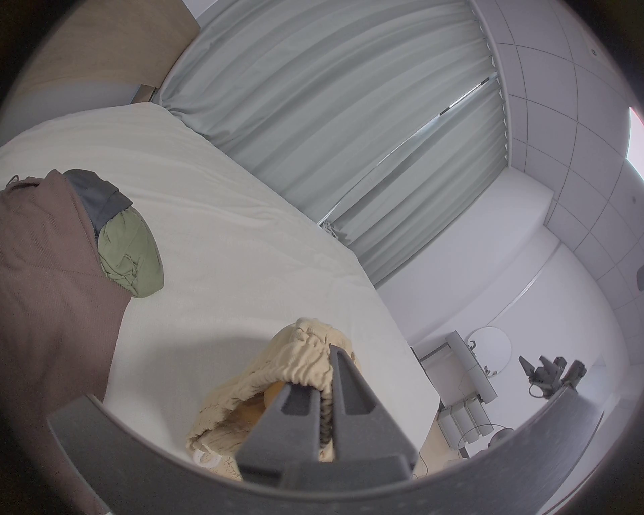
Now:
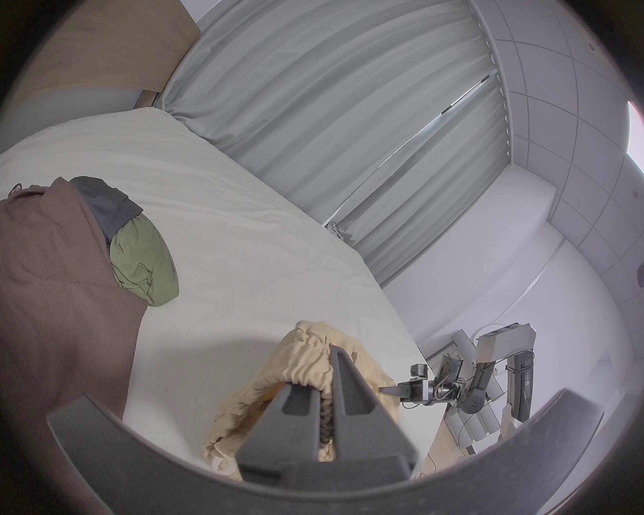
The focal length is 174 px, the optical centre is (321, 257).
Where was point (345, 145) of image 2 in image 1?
[341, 144]
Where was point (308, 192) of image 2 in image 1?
[303, 190]
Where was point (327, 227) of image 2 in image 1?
[322, 226]
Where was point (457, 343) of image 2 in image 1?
[451, 345]
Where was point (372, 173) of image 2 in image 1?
[368, 172]
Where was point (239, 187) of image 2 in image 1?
[233, 184]
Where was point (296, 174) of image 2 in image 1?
[292, 172]
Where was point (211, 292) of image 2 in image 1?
[196, 286]
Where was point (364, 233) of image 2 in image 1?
[359, 233]
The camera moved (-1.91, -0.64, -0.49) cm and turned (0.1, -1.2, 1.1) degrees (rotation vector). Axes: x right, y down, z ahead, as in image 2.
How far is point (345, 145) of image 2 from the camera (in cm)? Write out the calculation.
Match in image 1: (341, 144)
Lens distortion: too large to triangulate
Depth ~ 103.1 cm
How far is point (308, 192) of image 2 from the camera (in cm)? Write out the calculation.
Match in image 1: (303, 190)
Lens distortion: small
With the camera's turn undone = (303, 190) rotated by (-0.1, 1.2, -1.1) degrees = (305, 191)
Disparity in x = 305 - 308 = -3 px, too small to triangulate
Depth ~ 120.7 cm
